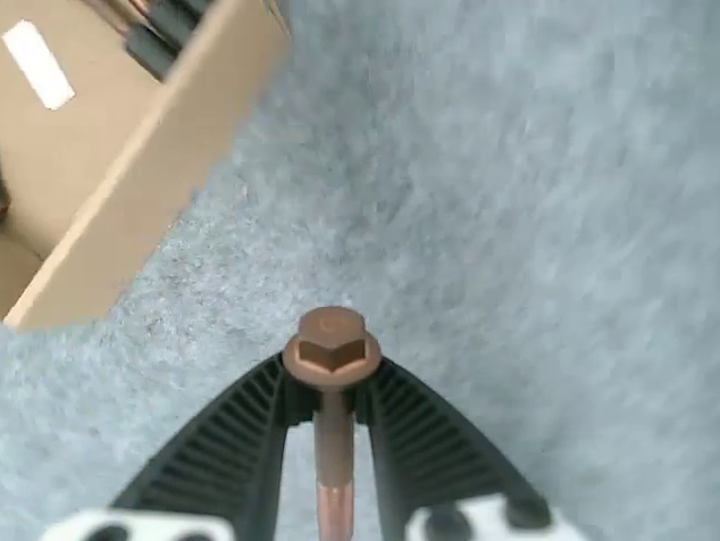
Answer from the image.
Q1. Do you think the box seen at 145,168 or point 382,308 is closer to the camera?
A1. The box seen at 145,168

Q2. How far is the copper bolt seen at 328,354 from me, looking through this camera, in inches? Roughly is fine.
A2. 4 inches

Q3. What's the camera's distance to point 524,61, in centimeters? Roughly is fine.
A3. 25 centimeters

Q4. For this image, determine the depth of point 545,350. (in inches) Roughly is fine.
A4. 10 inches

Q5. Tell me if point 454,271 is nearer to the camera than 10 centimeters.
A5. No

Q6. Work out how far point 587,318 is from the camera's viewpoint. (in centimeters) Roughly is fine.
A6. 26 centimeters

